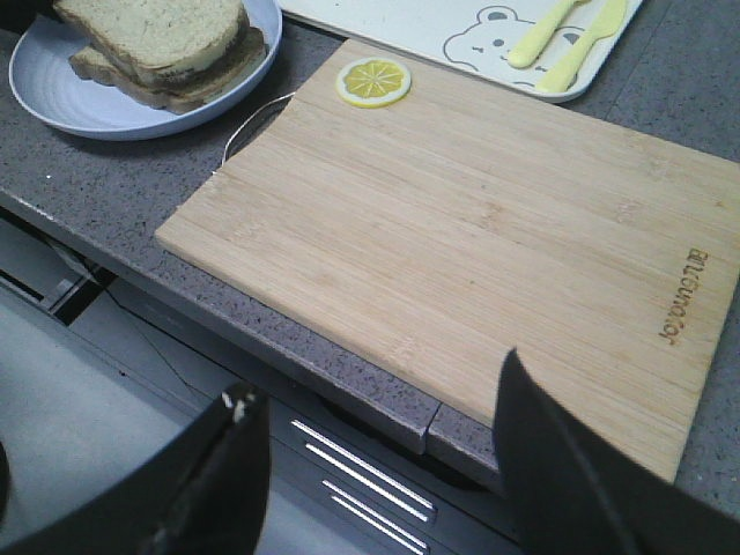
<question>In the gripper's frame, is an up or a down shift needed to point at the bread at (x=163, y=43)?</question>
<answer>The gripper should go up.</answer>
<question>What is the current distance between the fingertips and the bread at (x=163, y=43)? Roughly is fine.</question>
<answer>The bread at (x=163, y=43) is 16 in away.</answer>
